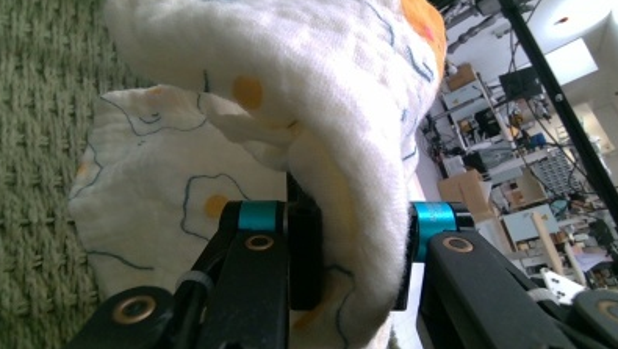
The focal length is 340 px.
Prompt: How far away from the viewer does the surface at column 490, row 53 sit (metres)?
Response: Its depth is about 4.005m.

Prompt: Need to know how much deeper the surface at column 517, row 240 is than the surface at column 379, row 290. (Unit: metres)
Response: Approximately 3.985m.

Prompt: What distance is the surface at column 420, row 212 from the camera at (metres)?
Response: I'd say 0.083m.

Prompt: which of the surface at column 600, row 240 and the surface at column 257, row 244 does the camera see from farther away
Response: The surface at column 600, row 240 is the more distant one.

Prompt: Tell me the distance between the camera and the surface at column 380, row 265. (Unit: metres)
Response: The surface at column 380, row 265 sits about 0.076m away.

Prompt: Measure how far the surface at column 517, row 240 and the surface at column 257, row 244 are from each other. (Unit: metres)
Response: Looks like 4.766m.

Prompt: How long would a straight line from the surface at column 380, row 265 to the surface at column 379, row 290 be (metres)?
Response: Looks like 0.006m.

